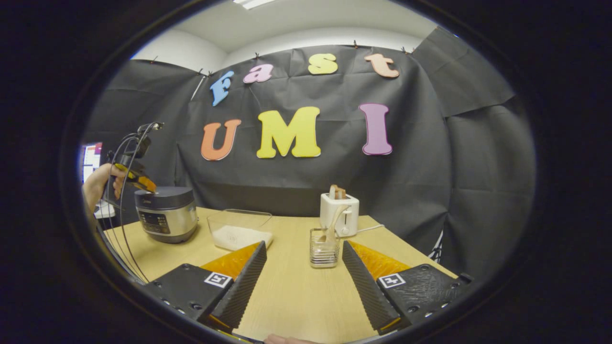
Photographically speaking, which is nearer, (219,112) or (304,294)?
(304,294)

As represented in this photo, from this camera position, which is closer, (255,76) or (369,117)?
(369,117)

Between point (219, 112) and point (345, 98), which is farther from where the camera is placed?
point (219, 112)

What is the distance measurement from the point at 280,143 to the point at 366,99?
1.770 feet

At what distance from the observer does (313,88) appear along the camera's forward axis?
0.75m

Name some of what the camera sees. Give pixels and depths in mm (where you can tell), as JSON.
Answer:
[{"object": "chopstick holder", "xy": [324, 248], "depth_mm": 366}, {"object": "wooden table", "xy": [296, 292], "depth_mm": 262}, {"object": "rice cooker", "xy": [166, 214]}, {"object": "white toaster", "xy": [328, 206], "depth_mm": 538}]

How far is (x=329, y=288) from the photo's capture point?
10.73 inches

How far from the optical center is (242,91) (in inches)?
33.04

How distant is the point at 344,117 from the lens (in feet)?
2.34

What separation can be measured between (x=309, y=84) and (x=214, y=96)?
73.5cm

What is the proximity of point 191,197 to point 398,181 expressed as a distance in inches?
37.07

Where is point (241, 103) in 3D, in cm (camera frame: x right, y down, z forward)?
(-39.5, -61.0, 84.3)

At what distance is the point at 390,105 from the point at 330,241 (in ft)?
2.57

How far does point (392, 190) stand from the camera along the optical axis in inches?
28.33

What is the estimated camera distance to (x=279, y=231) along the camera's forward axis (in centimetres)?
62.8

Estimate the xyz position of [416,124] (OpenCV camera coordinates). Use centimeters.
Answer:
(59.9, -36.7, 60.4)

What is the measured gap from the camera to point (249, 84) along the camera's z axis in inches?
32.44

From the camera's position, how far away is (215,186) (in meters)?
0.89
